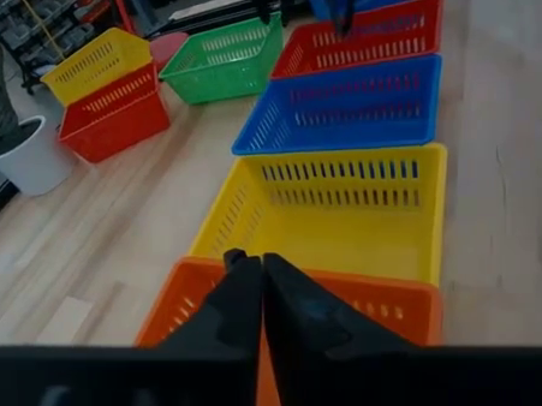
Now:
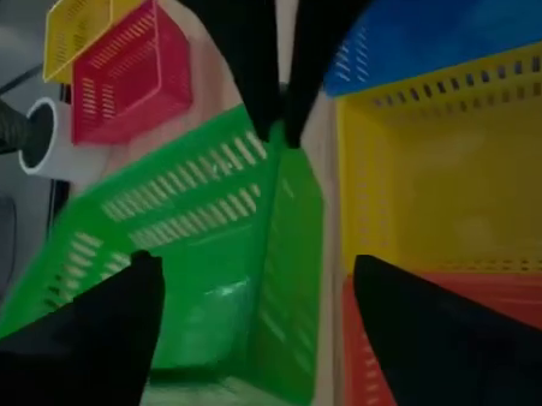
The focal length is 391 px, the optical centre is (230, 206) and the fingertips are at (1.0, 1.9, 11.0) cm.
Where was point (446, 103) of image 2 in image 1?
[308, 189]
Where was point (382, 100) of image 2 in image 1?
[267, 170]
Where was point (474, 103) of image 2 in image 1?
[326, 196]
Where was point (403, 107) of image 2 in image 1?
[281, 182]
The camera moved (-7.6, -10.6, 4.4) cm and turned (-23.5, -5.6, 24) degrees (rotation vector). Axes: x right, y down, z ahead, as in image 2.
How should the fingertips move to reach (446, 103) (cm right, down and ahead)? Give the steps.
Match in image 1: (308, 189)
Lens distortion: small
Corrected for the turn = (308, 189) rotated by (23.5, 5.6, -24) degrees = (308, -28)
Shift in x = 308 - 446 = -138 px
Pixels from centre = 308 - 230 = 78 px
Depth = (focal length · move right - pixels from centre · move ahead) / shift = (391 · (-7.6) - 78 · 4.4) / (-138) = (-2971.6 - 343.2) / (-138) = -3314.8 / (-138) = 24.0 cm
Right of the camera ≈ 13.4 cm
Down from the camera ≈ -6.4 cm
From the fingertips = (right, down, depth) - fingertips = (13.4, -6.4, 24.0) - (1.0, 1.9, 11.0) = (12.4, -8.3, 13.0) cm
Would closing now pinch that exact spot? no
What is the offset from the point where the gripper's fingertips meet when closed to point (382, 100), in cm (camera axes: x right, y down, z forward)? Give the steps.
Match in image 1: (267, 170)
Lens distortion: small
Corrected for the turn = (267, 170) rotated by (23.5, 5.6, -24) degrees = (256, -29)
Shift in y = -29 - 100 = -129 px
Pixels from centre = -29 - 206 = -235 px
Depth = (focal length · move down - pixels from centre · move ahead) / shift = (391 · (-10.6) - (-235) · 4.4) / (-129) = (-4144.6 - (-1034)) / (-129) = -3110.6 / (-129) = 24.1 cm
Right of the camera = (x - centre x) · depth / focal length = (382 - 230) · 24.1 / 391 = 9.4 cm
Down from the camera = (y - centre y) · depth / focal length = (100 - 206) · 24.1 / 391 = -6.5 cm
From the fingertips = (right, down, depth) - fingertips = (9.4, -6.5, 24.1) - (1.0, 1.9, 11.0) = (8.4, -8.4, 13.1) cm
Would closing now pinch that exact spot? no
